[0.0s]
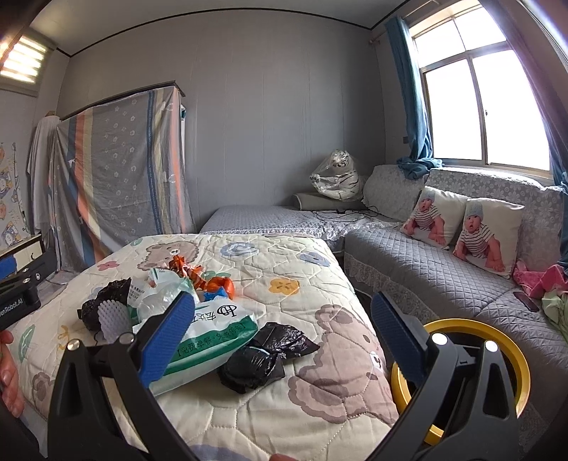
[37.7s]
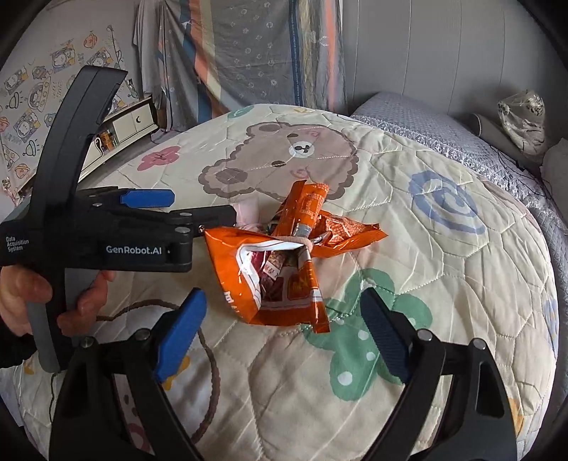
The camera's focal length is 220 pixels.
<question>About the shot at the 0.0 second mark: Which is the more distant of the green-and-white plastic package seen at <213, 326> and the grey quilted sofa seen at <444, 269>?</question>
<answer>the grey quilted sofa</answer>
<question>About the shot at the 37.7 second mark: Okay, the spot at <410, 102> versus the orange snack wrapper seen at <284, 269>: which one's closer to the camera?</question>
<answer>the orange snack wrapper seen at <284, 269></answer>
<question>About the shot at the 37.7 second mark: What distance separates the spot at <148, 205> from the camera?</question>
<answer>7.2 inches</answer>
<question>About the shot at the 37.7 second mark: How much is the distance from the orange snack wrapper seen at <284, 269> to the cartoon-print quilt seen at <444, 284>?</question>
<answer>5.3 inches</answer>
